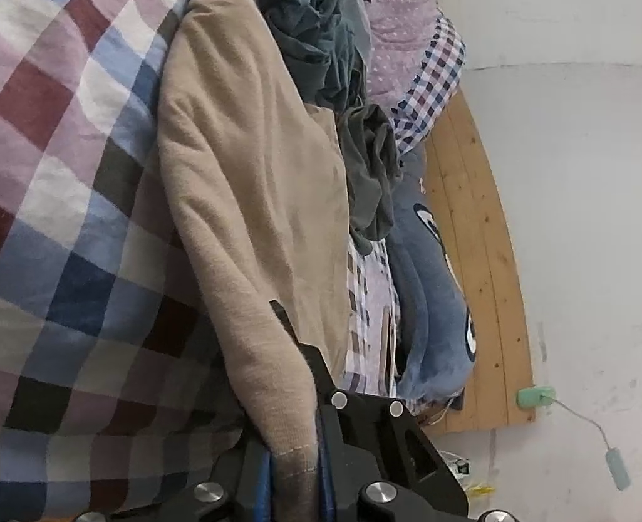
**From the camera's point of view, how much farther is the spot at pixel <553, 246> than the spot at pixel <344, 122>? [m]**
about 0.666 m

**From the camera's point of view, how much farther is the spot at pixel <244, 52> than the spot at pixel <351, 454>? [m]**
about 0.089 m

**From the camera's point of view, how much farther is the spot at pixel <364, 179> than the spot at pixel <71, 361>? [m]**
about 0.420 m

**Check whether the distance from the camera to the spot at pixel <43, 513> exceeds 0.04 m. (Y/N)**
Y

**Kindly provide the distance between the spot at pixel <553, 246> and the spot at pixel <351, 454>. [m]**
about 1.394 m

